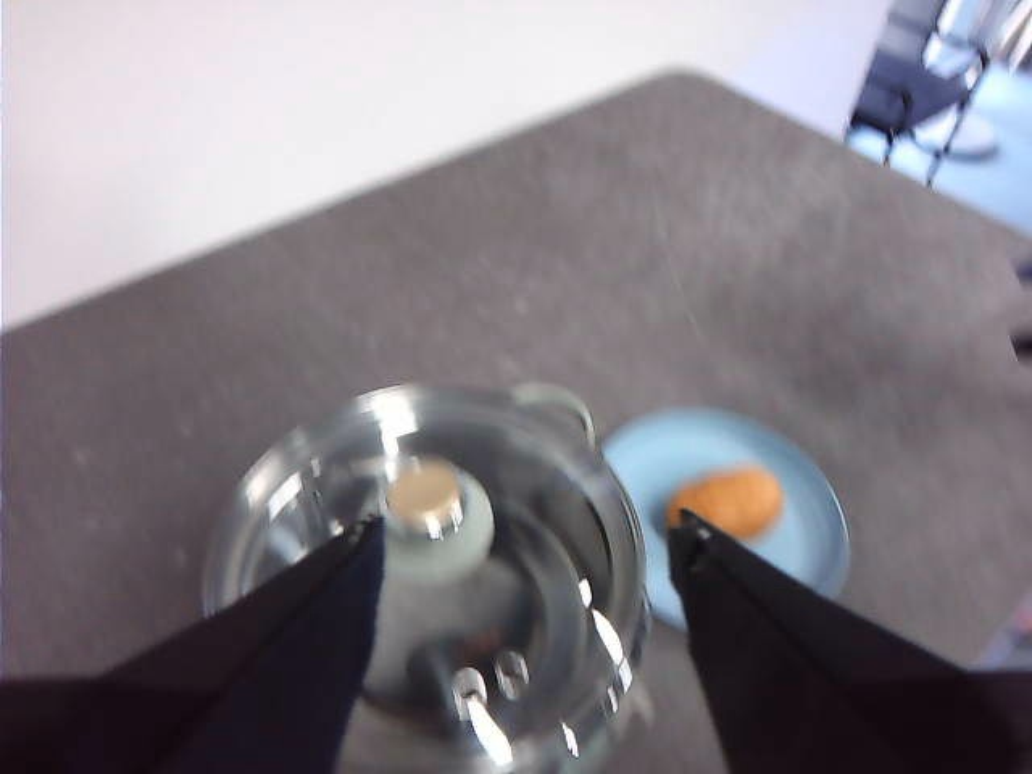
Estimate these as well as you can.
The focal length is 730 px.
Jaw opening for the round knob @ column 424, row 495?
Just about 3.7 cm.
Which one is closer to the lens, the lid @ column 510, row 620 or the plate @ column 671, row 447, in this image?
I'd say the lid.
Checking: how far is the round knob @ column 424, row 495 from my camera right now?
It's about 37.4 cm away.
